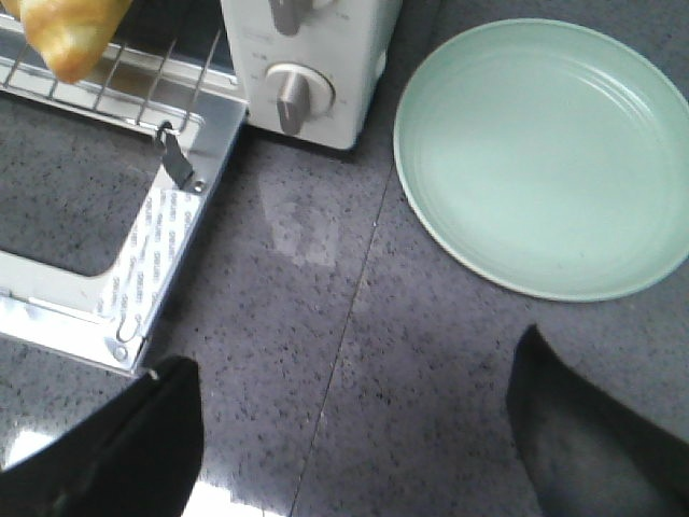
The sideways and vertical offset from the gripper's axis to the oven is ninety-three millimetres to the left and fifty-seven millimetres up.
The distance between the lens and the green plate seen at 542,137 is three hundred fifty-seven millimetres.
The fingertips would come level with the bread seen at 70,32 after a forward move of one hundred sixty-seven millimetres.
